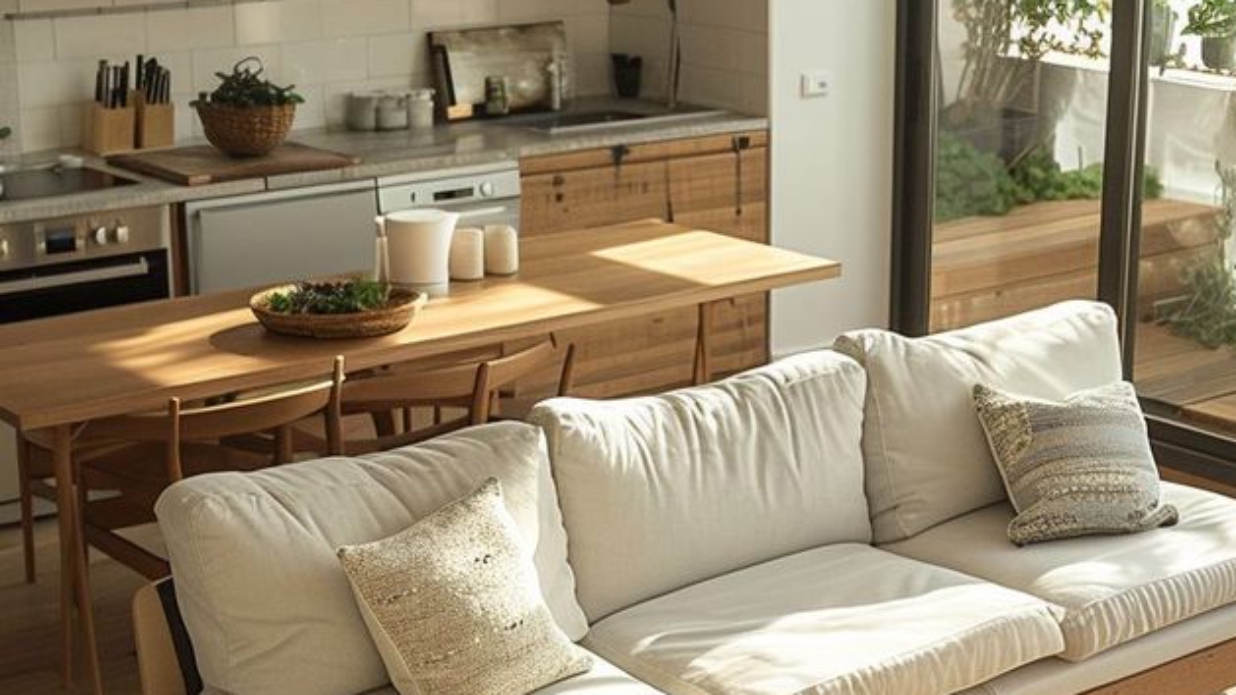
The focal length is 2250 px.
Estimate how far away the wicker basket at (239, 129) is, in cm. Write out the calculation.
Edge pixels: (195, 112), (295, 116)
Physical size ≈ 31.4 cm
Apparent size = sqrt((295 - 195)^2 + (116 - 112)^2) = 100 px
Depth = focal length * physical size / apparent size = 2250 * 31.4 / 100 = 706.5 cm
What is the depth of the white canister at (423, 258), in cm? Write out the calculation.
Edge pixels: (422, 209), (422, 296)
Physical size ≈ 22.8 cm
Apparent size = 296 - 209 = 87 px
Depth = focal length * physical size / apparent size = 2250 * 22.8 / 87 = 589.7 cm
